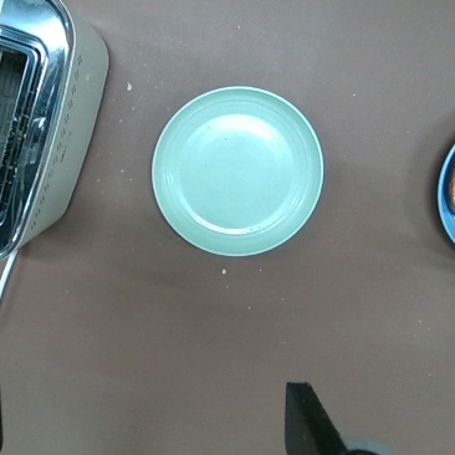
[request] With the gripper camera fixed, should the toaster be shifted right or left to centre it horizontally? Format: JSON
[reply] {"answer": "right"}
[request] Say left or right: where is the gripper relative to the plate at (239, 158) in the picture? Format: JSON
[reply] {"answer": "left"}
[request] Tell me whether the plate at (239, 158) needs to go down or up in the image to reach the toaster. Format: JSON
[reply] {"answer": "up"}
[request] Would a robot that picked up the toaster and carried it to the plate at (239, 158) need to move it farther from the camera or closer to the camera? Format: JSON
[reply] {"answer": "farther"}
